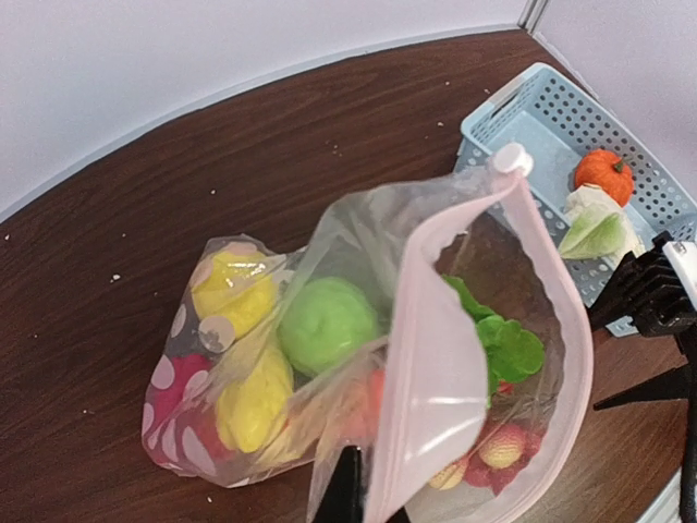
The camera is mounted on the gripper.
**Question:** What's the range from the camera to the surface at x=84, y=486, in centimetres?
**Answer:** 24.9 cm

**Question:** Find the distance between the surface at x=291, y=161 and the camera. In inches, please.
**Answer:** 15.2 in

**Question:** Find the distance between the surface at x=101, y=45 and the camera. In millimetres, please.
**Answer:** 279 mm

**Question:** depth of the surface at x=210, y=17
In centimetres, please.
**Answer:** 33.0 cm

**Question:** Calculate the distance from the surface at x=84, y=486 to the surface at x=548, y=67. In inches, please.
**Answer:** 27.7 in

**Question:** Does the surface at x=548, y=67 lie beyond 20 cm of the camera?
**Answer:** yes

